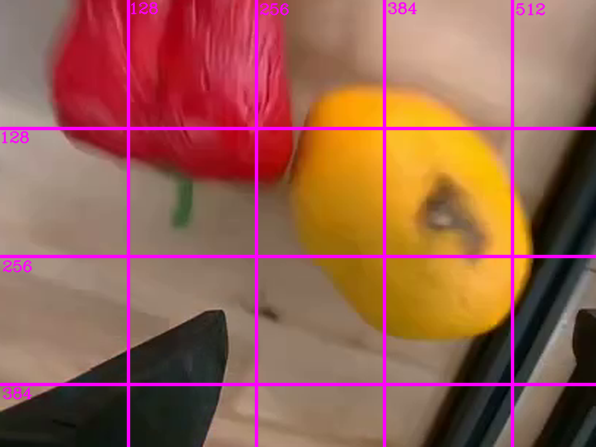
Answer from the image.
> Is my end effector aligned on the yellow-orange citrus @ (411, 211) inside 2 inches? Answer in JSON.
{"answer": true}
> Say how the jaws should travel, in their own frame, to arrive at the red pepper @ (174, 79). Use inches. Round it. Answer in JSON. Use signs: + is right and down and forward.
{"right_in": -2, "down_in": -2, "forward_in": 1}
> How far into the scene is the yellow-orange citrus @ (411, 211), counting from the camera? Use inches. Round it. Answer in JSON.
{"answer_in": 5}
